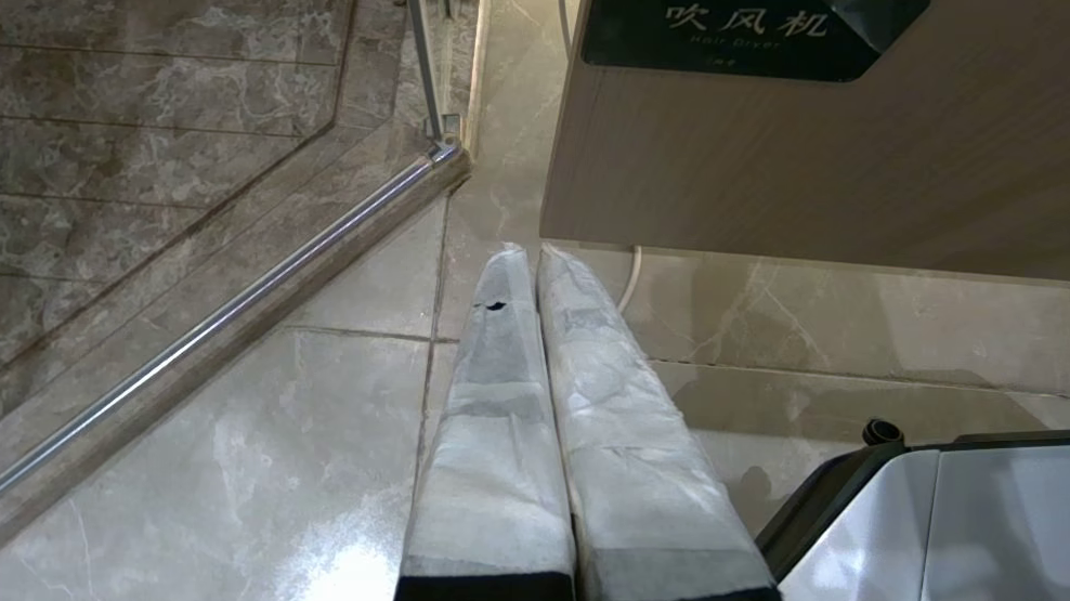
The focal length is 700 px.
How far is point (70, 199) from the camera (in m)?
0.660
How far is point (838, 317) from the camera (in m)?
0.637
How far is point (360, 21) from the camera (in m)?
0.712
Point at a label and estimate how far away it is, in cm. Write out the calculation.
Location: (741, 22)
Edge pixels: (587, 17), (897, 37)
Span in pixels = √((897 - 587)² + (37 - 17)²) = 311 px
Physical span ≈ 9.9 cm
Distance = focal length · physical span / span in pixels = 700 · 9.9 / 311 = 22.3 cm
